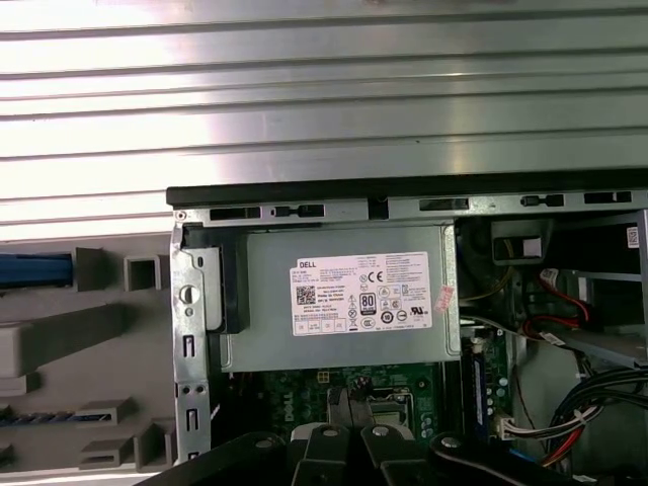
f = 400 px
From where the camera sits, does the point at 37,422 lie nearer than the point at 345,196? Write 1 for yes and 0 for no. 0
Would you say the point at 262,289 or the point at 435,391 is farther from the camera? The point at 435,391.
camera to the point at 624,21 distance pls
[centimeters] ~39.3 centimeters.
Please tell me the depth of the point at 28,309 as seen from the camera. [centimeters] ~36.6 centimeters.
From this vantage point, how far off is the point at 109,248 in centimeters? ~37.3 centimeters.
